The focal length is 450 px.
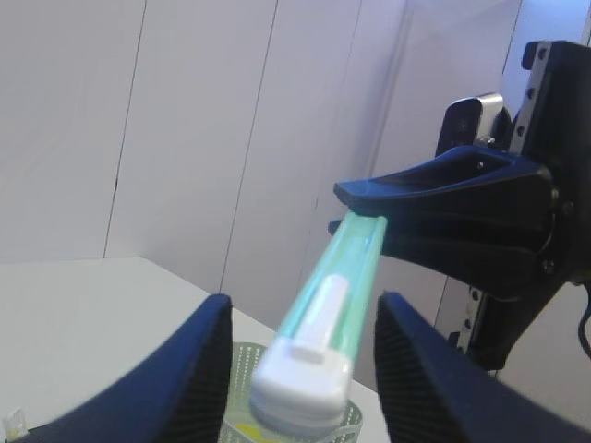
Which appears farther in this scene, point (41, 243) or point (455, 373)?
point (41, 243)

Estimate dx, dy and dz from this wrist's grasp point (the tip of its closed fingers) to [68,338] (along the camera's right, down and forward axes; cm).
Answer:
(-35.9, 17.5, 60.0)

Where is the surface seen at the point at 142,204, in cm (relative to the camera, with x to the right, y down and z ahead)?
(-37.3, -0.5, 110.9)

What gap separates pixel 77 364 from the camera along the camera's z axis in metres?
0.657

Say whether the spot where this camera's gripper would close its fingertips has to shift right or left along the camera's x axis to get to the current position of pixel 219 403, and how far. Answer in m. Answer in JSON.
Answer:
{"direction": "left", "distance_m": 0.020}

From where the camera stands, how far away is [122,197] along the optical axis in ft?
3.496

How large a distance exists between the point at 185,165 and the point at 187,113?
13.1 centimetres

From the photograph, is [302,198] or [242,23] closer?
[242,23]

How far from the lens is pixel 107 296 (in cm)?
91.2

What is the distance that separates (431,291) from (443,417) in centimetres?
186.0

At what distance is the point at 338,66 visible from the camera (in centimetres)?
147.0

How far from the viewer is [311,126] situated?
1.463 meters

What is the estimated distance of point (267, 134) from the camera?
133.3 cm

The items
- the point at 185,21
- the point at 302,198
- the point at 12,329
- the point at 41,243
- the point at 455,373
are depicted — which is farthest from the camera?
the point at 302,198

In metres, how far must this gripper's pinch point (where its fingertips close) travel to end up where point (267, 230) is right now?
1.336

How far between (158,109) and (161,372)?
1.058 meters

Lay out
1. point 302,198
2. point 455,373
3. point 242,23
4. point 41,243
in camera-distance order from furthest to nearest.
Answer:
point 302,198 > point 242,23 > point 41,243 > point 455,373

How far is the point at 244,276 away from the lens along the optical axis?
56.67 inches

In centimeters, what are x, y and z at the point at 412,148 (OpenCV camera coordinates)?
(42.8, -21.5, 167.2)

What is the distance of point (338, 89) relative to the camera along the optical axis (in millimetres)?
1500

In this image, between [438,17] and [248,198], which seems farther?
[438,17]

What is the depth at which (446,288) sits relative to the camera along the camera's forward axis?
5.973 feet

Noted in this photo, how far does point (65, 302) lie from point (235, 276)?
0.617 m

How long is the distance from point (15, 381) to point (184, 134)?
68.6 centimetres

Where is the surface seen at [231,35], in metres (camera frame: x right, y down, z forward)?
(-0.163, -0.432, 1.152)

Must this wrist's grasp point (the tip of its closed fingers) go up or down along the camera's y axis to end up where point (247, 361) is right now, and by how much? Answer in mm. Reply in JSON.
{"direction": "down", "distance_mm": 181}

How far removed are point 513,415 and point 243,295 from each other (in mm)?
1431
